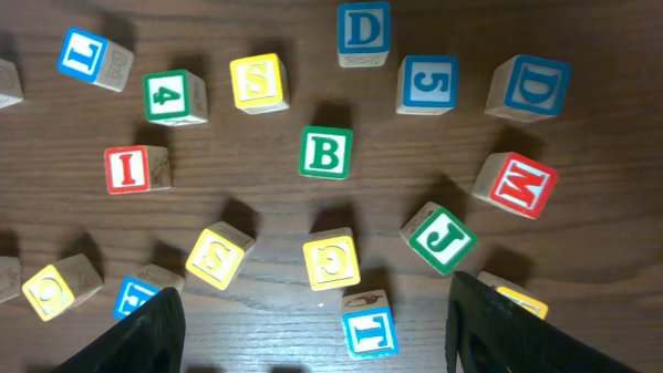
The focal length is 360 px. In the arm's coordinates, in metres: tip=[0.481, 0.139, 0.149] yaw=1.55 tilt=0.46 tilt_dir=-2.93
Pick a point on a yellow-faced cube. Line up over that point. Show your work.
Yellow-faced cube: at (329, 249)
Where the gripper would land: (329, 242)
Error right in the image ≈ 0.000 m
Error up in the image ≈ -0.005 m
Image right, in the arm's axes = (cos(yaw), sin(yaw)) = (cos(1.55), sin(1.55)) = (0.021, 1.000)
Image up, in the arm's axes = (-sin(yaw), cos(yaw)) = (-1.000, 0.021)
Move = error right × image right + error up × image up = 0.000 × (0.021, 1.000) + (-0.005) × (-1.000, 0.021) = (0.005, 0.000) m
Target = tip + move = (0.481, 0.139) + (0.005, 0.000) = (0.486, 0.139) m
Length of the move = √(0.005² + 0.000²) = 0.005 m
Lined up before the move (within 0.02 m)? 0.005 < 0.02, so yes
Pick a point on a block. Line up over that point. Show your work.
Block: at (531, 80)
Where the gripper would land: (329, 242)
Error right in the image ≈ 0.114 m
Error up in the image ≈ 0.093 m
Image right, in the arm's axes = (cos(yaw), sin(yaw)) = (cos(1.55), sin(1.55)) = (0.021, 1.000)
Image up, in the arm's axes = (-sin(yaw), cos(yaw)) = (-1.000, 0.021)
Move = error right × image right + error up × image up = 0.114 × (0.021, 1.000) + 0.093 × (-1.000, 0.021) = (-0.091, 0.116) m
Target = tip + move = (0.481, 0.139) + (-0.091, 0.116) = (0.390, 0.255) m
Length of the move = √((-0.091)² + 0.116²) = 0.147 m
Lined up before the move (within 0.02 m)? 0.147 ≥ 0.02, so no
